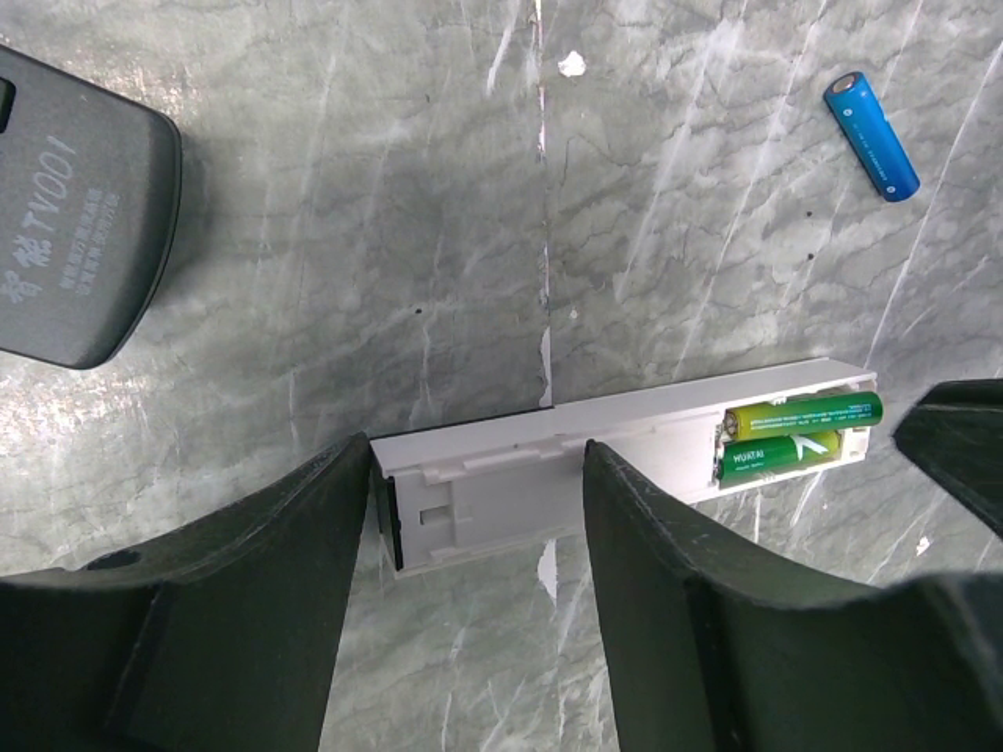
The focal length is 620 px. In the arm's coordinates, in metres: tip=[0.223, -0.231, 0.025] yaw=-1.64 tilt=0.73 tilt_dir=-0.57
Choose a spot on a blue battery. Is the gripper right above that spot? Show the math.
Blue battery: pixel (851, 101)
Going straight down, the gripper lands at: (475, 452)
Error right in the picture ≈ 0.112 m
Error up in the picture ≈ 0.088 m
Picture right, in the arm's axes = (cos(yaw), sin(yaw)) = (cos(-1.64), sin(-1.64)) = (-0.069, -0.998)
Picture up, in the arm's axes = (-sin(yaw), cos(yaw)) = (0.998, -0.069)
Move = error right · picture right + error up · picture up = 0.112 · (-0.069, -0.998) + 0.088 · (0.998, -0.069) = (0.080, -0.118) m
Goal = tip + move = (0.223, -0.231) + (0.080, -0.118) = (0.303, -0.349) m
Length of the move = √(0.080² + (-0.118)²) = 0.143 m
Lined up (within 0.02 m)? 0.143 ≥ 0.02, so no
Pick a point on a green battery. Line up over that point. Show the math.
Green battery: pixel (858, 408)
Going straight down, the gripper lands at: (475, 452)
Error right in the picture ≈ 0.110 m
Error up in the picture ≈ 0.004 m
Picture right, in the arm's axes = (cos(yaw), sin(yaw)) = (cos(-1.64), sin(-1.64)) = (-0.069, -0.998)
Picture up, in the arm's axes = (-sin(yaw), cos(yaw)) = (0.998, -0.069)
Move = error right · picture right + error up · picture up = 0.110 · (-0.069, -0.998) + 0.004 · (0.998, -0.069) = (-0.004, -0.110) m
Goal = tip + move = (0.223, -0.231) + (-0.004, -0.110) = (0.219, -0.341) m
Length of the move = √((-0.004)² + (-0.110)²) = 0.110 m
Lined up to begin with (within 0.02 m)? 0.110 ≥ 0.02, so no
